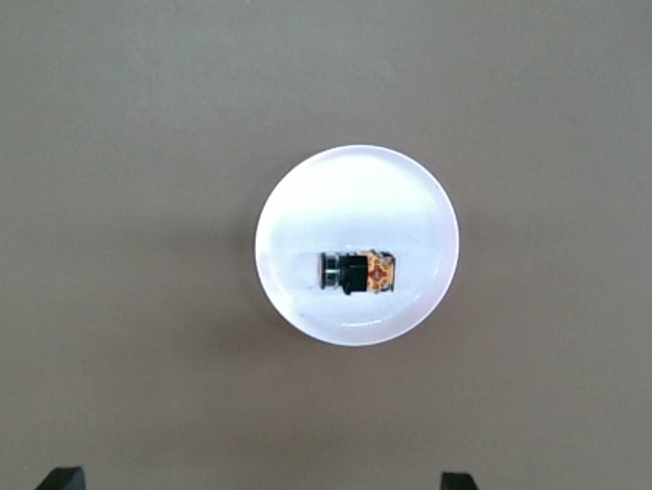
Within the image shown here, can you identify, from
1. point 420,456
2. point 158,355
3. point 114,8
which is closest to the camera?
point 114,8

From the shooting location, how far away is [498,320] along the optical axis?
592 mm

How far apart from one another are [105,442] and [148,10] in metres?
0.405

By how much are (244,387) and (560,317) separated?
318 mm

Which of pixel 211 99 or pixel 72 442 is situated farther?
pixel 72 442

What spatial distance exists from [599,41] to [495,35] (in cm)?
9.6

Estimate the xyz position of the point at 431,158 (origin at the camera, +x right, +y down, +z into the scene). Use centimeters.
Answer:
(9.6, -7.9, 55.8)

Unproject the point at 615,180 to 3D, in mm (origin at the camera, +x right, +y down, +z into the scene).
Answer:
(271, -60, 575)

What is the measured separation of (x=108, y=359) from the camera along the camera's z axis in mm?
567

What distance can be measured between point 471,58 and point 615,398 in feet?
1.211

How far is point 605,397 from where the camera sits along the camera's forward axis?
61.4 cm

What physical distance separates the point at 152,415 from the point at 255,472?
0.118 metres

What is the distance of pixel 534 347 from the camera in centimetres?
59.9

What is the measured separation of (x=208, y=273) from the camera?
1.841ft

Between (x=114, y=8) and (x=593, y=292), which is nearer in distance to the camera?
(x=114, y=8)

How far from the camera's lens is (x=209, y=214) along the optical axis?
1.808ft

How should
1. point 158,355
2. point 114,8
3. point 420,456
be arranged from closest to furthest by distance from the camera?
point 114,8, point 158,355, point 420,456

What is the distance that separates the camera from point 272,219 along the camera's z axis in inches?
21.63

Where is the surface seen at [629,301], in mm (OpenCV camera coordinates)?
(298, 56, 598)

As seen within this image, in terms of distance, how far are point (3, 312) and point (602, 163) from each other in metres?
0.576

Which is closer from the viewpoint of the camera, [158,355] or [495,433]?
[158,355]

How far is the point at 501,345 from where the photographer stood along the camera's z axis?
59.6 centimetres

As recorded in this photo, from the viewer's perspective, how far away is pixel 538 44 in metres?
0.546
